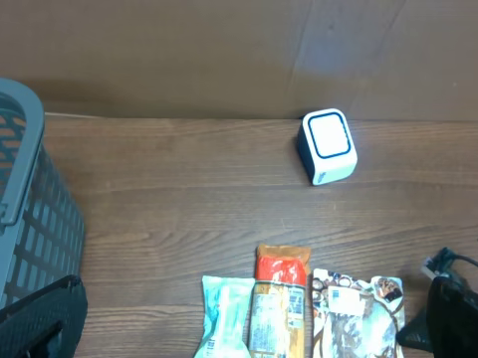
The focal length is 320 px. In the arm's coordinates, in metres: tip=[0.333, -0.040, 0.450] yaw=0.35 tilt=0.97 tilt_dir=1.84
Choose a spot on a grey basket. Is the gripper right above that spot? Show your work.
Grey basket: at (8, 228)
Going straight down, the gripper lands at: (216, 347)
Gap right in the image ≈ -0.205 m
Gap up in the image ≈ 0.088 m
Image right, in the arm's axes = (cos(yaw), sin(yaw)) = (cos(0.35), sin(0.35)) = (0.939, 0.343)
Image up, in the arm's axes = (-sin(yaw), cos(yaw)) = (-0.343, 0.939)
Move = gap right · image right + gap up · image up = -0.205 · (0.939, 0.343) + 0.088 · (-0.343, 0.939) = (-0.223, 0.012) m
Goal = tip + move = (0.333, -0.040) + (-0.223, 0.012) = (0.110, -0.028) m
Length of the move = √((-0.223)² + 0.012²) = 0.223 m
Lined up (within 0.02 m)? 0.223 ≥ 0.02, so no
